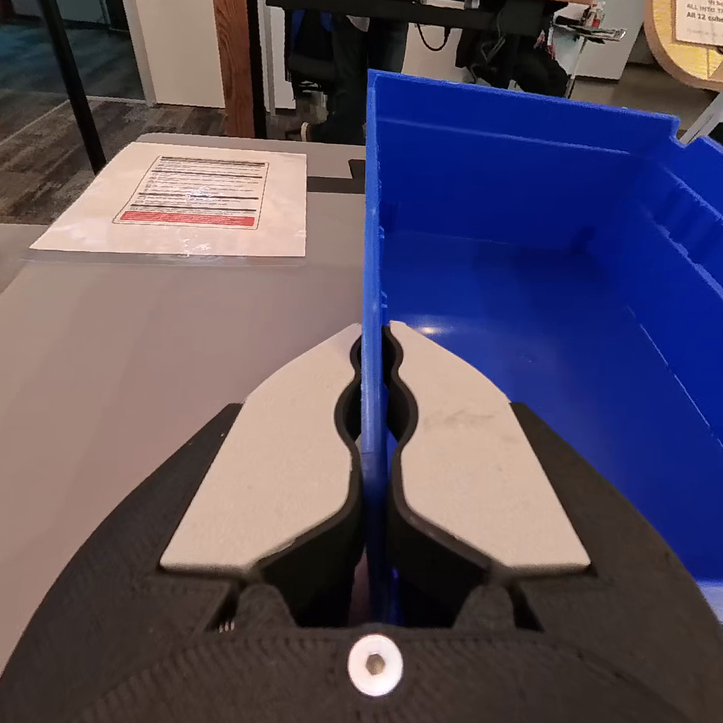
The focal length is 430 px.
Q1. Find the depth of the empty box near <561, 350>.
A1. approx. 0.260 m

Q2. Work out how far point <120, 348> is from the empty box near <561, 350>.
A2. approx. 0.275 m

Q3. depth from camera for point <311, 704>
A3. approx. 0.046 m

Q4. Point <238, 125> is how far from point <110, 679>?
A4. approx. 2.918 m

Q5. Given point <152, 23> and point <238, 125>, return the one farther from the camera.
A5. point <152, 23>

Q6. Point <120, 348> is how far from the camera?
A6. approx. 0.281 m

